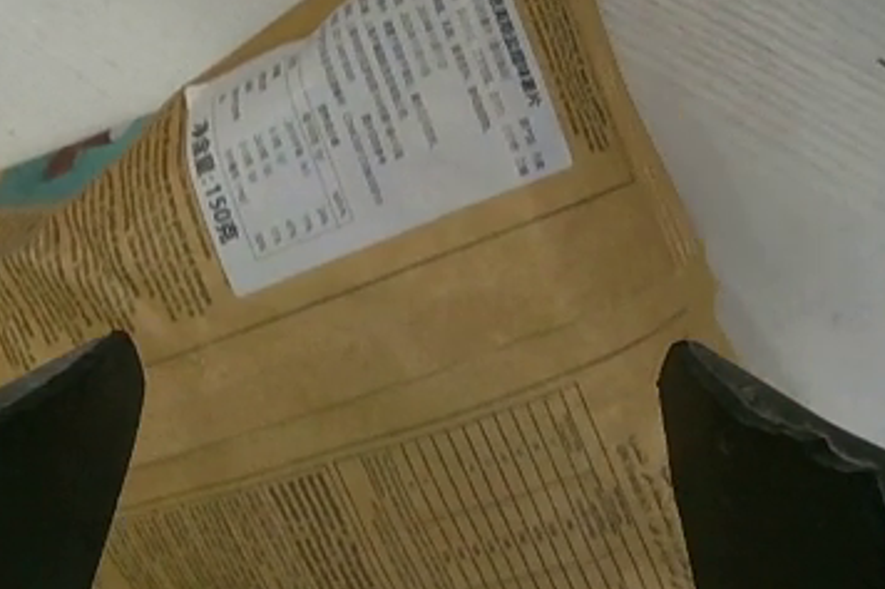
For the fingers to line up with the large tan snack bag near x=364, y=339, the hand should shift 1.3 cm left.
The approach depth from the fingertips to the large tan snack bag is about 5.1 cm.
